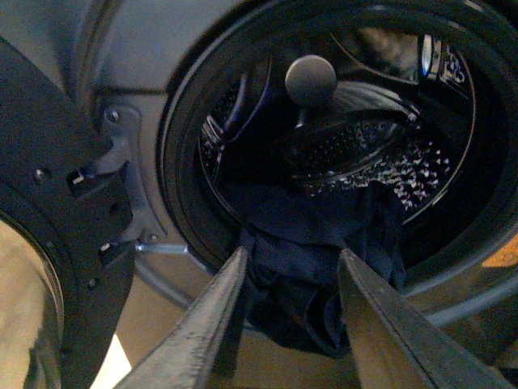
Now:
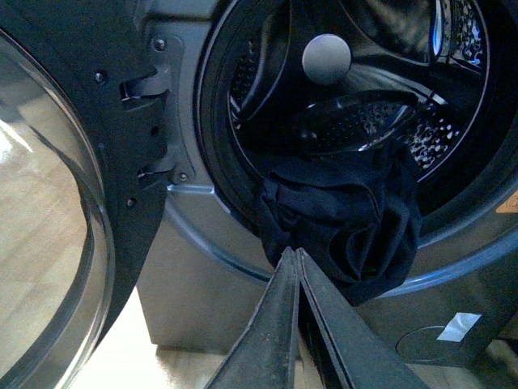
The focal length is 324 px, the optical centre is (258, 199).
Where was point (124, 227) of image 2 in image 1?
[86, 309]
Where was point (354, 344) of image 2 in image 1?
on the gripper
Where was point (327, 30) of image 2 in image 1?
[310, 51]
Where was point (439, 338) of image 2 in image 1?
hidden
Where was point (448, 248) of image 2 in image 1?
[435, 296]
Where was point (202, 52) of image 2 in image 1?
[161, 122]
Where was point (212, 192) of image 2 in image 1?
[185, 251]
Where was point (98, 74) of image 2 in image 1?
[38, 172]
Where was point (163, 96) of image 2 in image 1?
[121, 169]
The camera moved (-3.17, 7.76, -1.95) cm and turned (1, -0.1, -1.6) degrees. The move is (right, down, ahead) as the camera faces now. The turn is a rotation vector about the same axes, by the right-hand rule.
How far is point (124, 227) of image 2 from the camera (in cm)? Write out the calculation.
Same point in image 1: (86, 309)
Lens distortion: small
Without the rotation = (86, 309) rotated by (-1, 0.1, 1.6) degrees = (83, 310)
Parallax in y = 310 - 227 = 83 px
Pixels from centre = 310 - 199 = 111 px
Depth = (focal length × move down - pixels from centre × move ahead) / parallax = (324 × 7.76 - 111 × (-1.95)) / 83 = (2514.24 - (-216.45)) / 83 = 2730.69 / 83 = 32.9 cm
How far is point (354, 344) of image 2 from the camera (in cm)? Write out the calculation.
Same point in image 1: it moves with the camera, so can't triangulate
Estimated depth ≈ 6.3 cm
